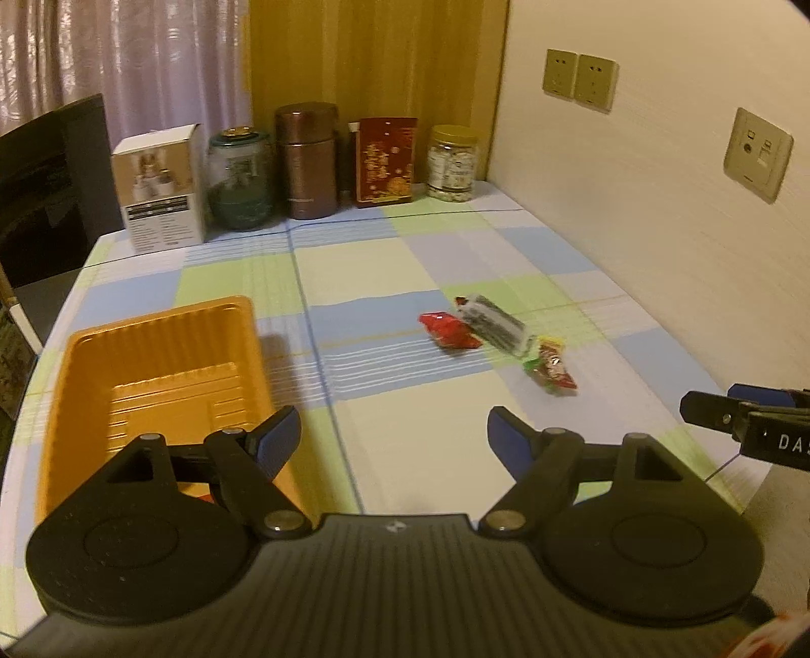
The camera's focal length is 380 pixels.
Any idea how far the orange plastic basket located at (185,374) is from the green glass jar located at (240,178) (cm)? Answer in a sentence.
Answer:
The segment joining the orange plastic basket located at (185,374) and the green glass jar located at (240,178) has a length of 33.9 cm.
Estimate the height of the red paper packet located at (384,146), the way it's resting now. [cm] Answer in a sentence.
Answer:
The red paper packet located at (384,146) stands 15.8 cm high.
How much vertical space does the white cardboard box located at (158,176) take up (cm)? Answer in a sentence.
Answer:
The white cardboard box located at (158,176) rises 19.1 cm from the tabletop.
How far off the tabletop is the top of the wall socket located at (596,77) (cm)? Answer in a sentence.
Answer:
The top of the wall socket located at (596,77) is 32.8 cm above the tabletop.
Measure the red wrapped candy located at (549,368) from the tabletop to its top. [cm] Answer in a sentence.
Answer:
In this pose, the height of the red wrapped candy located at (549,368) is 3.2 cm.
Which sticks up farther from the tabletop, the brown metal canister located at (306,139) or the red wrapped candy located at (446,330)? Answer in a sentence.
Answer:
Of the brown metal canister located at (306,139) and the red wrapped candy located at (446,330), the brown metal canister is taller.
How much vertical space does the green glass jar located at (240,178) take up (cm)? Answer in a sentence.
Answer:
As it sits, the green glass jar located at (240,178) is 16.2 cm tall.
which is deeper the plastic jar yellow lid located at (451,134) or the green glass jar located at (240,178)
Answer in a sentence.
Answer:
Checking the plastic jar yellow lid located at (451,134) against the green glass jar located at (240,178), the farther from the camera turns out to be the plastic jar yellow lid.
